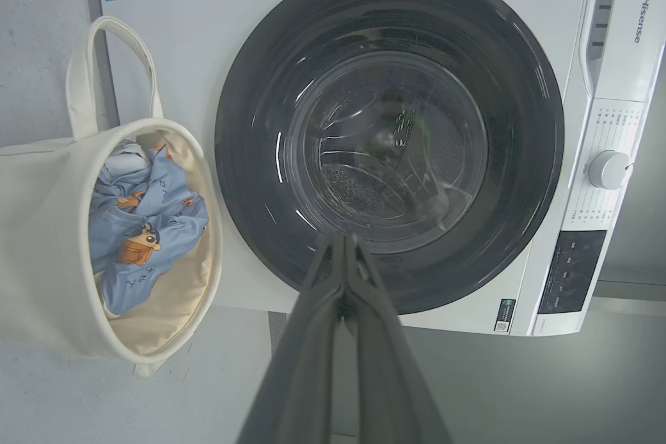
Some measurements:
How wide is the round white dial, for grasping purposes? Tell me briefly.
Just about 2.1 in.
